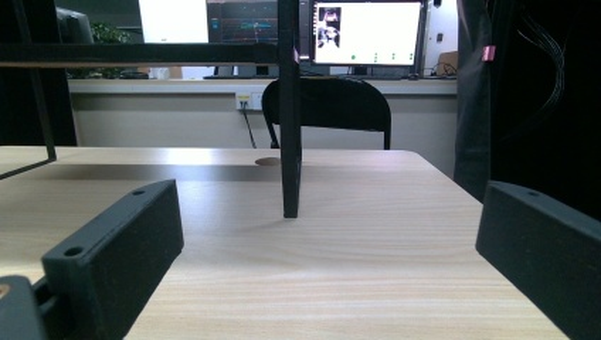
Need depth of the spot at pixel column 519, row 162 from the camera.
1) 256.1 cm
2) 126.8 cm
2
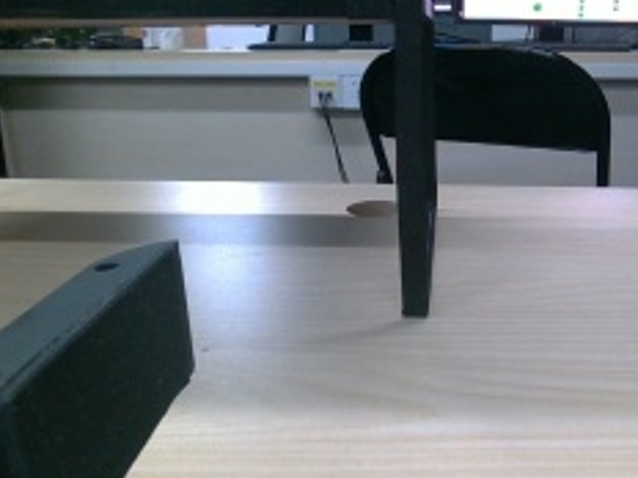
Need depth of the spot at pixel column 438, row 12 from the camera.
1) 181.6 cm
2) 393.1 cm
1
